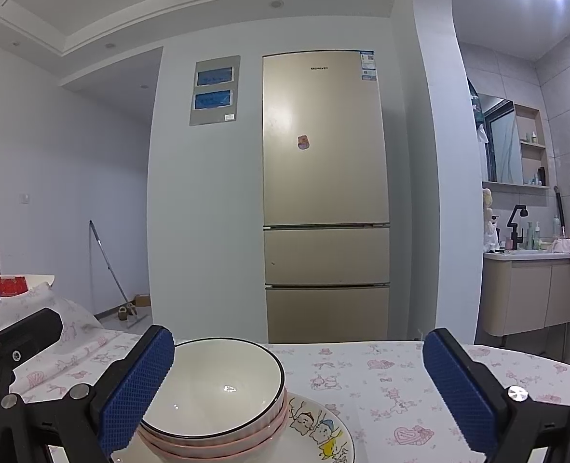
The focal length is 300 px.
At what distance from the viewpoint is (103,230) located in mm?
2896

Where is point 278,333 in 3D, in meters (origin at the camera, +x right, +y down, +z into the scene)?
(-0.028, 0.435, 1.219)

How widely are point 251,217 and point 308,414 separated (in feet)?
5.131

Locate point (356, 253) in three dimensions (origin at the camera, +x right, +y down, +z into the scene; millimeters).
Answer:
(290, 90, 1174)

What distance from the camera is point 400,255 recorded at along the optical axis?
1656mm

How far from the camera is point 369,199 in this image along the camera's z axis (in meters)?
1.168

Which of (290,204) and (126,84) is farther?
(126,84)

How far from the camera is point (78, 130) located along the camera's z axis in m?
2.432

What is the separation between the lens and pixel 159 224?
6.117 feet

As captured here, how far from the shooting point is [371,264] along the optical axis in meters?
1.167

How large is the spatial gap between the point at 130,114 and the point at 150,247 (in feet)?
7.606

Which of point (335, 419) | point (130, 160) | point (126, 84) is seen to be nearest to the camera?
point (335, 419)

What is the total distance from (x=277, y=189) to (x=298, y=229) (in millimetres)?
188

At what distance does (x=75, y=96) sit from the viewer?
2297mm

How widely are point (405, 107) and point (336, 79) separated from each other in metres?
0.677

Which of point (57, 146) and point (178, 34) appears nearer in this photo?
point (178, 34)

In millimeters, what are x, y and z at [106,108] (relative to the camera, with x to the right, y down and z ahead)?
(-2103, -1465, 2808)

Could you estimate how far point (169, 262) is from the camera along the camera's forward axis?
1856mm

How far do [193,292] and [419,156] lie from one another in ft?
5.223

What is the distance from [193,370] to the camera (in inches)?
8.94

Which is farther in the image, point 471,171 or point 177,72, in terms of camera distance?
point 177,72

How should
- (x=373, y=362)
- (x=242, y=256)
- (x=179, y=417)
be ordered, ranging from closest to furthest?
(x=179, y=417) → (x=373, y=362) → (x=242, y=256)

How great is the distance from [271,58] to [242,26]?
93.7 cm
